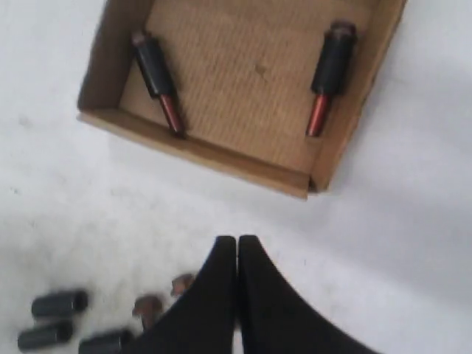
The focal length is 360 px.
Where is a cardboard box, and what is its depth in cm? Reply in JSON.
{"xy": [241, 55], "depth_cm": 24.7}
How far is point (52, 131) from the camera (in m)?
0.273
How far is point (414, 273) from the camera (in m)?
0.232
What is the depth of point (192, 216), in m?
0.256
